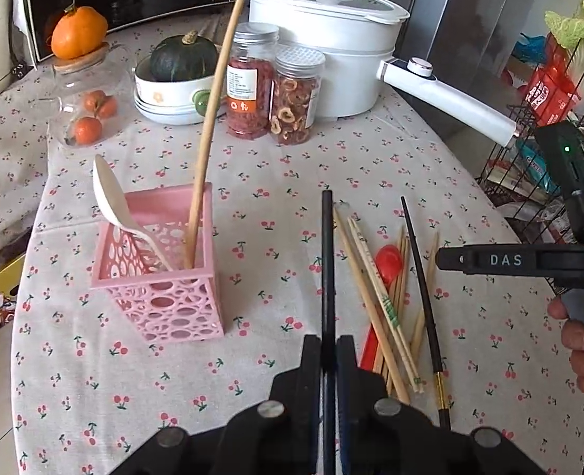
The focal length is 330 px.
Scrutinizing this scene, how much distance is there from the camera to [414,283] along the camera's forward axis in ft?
0.977

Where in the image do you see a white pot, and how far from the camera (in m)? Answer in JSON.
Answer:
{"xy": [337, 54], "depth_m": 0.358}

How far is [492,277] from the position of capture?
0.308 meters

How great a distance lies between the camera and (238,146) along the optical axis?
1.317 feet

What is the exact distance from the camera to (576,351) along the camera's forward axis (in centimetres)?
14.0

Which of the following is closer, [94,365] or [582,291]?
[582,291]

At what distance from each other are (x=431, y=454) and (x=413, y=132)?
0.497 metres

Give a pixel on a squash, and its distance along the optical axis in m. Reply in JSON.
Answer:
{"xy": [178, 74], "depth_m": 0.376}

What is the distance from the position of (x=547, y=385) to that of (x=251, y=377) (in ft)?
0.931

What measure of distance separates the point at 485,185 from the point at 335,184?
35.6 cm

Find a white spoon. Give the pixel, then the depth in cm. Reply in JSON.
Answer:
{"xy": [115, 201], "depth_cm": 18.6}

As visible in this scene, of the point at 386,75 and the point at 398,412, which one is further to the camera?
the point at 386,75

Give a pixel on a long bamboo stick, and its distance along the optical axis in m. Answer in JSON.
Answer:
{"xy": [205, 127], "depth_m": 0.187}

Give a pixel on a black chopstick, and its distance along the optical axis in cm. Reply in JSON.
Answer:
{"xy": [327, 270], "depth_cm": 13.8}

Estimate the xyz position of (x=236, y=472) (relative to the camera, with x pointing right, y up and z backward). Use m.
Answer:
(-0.013, -0.048, -0.053)

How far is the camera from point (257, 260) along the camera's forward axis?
0.983ft

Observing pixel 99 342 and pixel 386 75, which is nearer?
pixel 99 342

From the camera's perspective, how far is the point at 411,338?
257 mm

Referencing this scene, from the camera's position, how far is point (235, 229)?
319 millimetres

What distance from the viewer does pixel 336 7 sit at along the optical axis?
30.7 centimetres

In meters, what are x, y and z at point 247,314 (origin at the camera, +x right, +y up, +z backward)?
(-0.037, -0.064, -0.264)

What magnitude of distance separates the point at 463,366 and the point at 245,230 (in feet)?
0.799

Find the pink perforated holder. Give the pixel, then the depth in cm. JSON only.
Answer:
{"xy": [168, 296], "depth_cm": 18.8}
